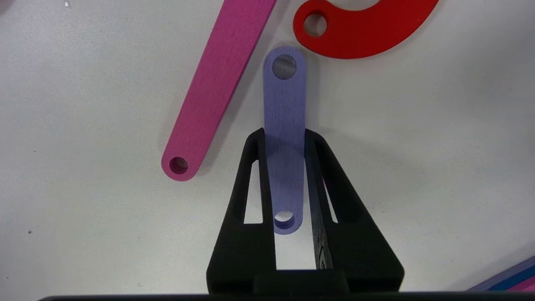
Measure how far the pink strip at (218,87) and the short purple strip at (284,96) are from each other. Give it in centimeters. 3
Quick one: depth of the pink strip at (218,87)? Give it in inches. 5
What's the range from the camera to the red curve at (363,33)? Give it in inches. 4
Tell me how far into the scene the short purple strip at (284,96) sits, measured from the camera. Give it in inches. 4
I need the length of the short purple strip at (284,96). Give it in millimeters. 84
